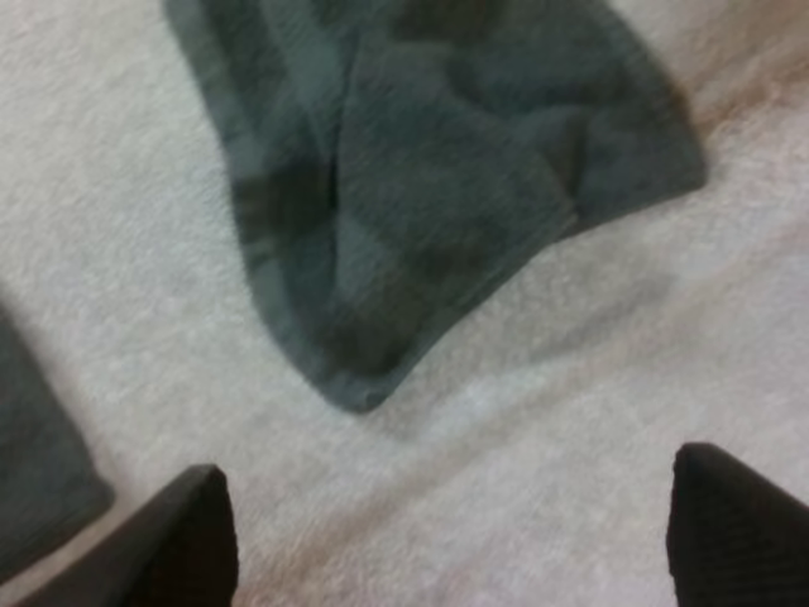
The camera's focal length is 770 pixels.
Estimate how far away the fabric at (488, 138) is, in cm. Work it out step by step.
Physical size ~ 22.0 cm
Edges: (235, 215), (667, 85)
Size in the image = sqrt((667 - 235)**2 + (215 - 85)**2) = 451 px
Depth = focal length * physical size / size in the image = 770 * 22.0 / 451 = 37.6 cm
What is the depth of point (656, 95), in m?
0.38
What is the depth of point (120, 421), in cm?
32.4
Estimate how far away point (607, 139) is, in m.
0.37
